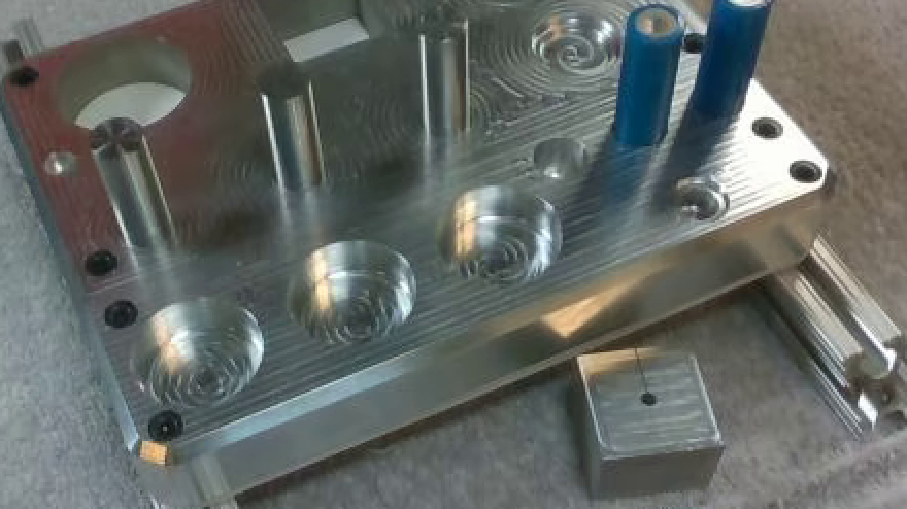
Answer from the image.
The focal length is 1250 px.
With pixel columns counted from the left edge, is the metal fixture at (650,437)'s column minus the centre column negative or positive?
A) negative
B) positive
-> B)
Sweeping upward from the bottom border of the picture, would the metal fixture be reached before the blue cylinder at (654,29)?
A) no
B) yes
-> B)
